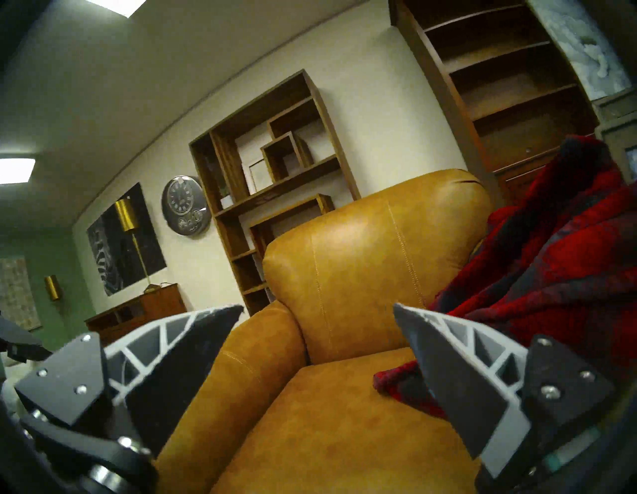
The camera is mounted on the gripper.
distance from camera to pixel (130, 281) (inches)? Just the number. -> 117.6
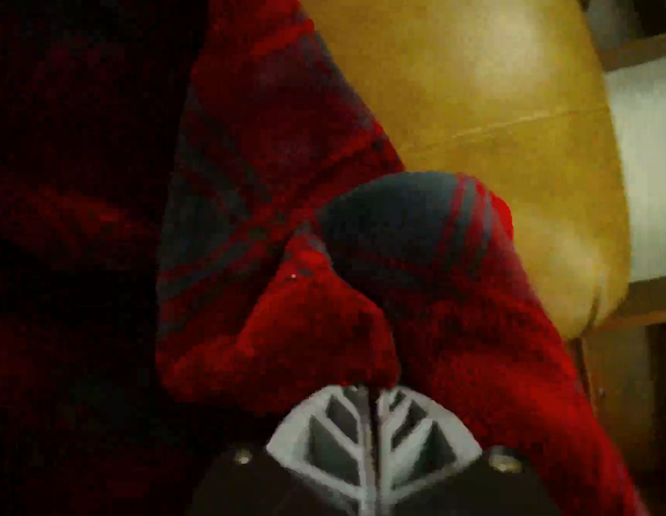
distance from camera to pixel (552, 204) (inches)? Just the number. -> 14.9
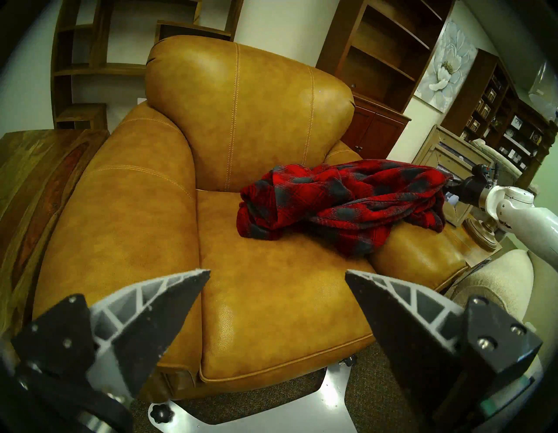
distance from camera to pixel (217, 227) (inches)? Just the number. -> 21.8
